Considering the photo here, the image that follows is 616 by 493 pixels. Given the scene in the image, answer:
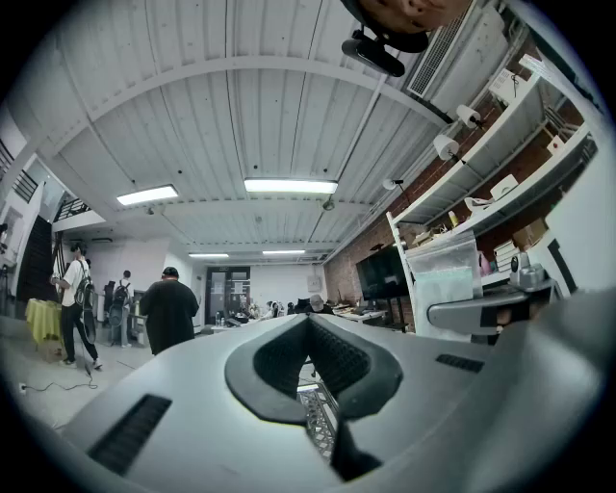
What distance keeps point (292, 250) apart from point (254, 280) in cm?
216.0

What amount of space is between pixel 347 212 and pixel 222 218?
9.014ft

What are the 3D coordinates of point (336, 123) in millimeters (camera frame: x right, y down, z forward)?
(365, -1447, 1427)

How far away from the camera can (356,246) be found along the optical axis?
364.2 cm

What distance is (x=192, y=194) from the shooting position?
7.010 ft

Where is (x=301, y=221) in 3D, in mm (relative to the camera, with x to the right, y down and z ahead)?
(-106, -549, 3551)

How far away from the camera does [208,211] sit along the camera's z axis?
2.350m

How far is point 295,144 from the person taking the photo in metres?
1.677

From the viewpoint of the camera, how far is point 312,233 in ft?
13.524

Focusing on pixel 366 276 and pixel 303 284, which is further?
pixel 303 284

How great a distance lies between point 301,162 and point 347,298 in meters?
3.664

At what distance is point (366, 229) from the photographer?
10.624ft

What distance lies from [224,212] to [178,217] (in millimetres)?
1422

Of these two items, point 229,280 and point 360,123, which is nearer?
point 360,123

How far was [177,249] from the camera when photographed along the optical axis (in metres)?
3.591

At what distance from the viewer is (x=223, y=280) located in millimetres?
5106

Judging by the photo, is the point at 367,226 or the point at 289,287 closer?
the point at 367,226
